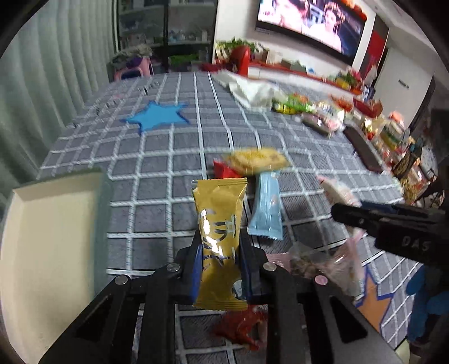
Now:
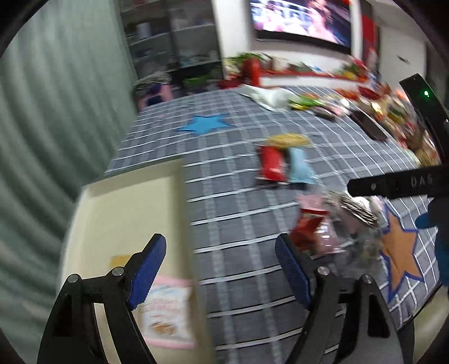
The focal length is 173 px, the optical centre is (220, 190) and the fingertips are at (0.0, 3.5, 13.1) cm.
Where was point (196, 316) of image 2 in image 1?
out of view
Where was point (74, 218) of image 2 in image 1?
[4, 227]
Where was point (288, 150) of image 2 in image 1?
[254, 177]
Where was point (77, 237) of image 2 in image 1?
[9, 253]
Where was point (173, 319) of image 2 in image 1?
out of view
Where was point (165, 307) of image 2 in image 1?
out of view
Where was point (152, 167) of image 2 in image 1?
[73, 178]
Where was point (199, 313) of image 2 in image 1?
out of view
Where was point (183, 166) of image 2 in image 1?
[111, 178]
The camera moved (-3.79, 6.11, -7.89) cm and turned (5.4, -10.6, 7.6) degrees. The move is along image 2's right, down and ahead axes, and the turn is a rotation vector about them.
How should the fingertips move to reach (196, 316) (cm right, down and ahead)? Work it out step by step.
Same point in image 1: out of view, so can't triangulate
Estimated depth ≈ 13.1 cm
Right of the camera ≈ -2.2 cm
Down from the camera ≈ 11.9 cm
From the fingertips = (right, down, depth) - fingertips = (-2.2, 11.9, 13.1) - (0.0, 3.5, 13.1) = (-2.2, 8.4, 0.0) cm
Between the fingers? no
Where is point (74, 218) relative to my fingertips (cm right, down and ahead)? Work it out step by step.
Same point in image 1: (4, 227)
Lens distortion: too large to triangulate
Estimated depth ≈ 20.4 cm
Right of the camera ≈ -23.8 cm
Down from the camera ≈ 4.6 cm
From the fingertips = (right, down, depth) - fingertips = (-23.8, 4.6, 20.4) - (0.0, 3.5, 13.1) = (-23.8, 1.1, 7.3) cm
Between the fingers? no
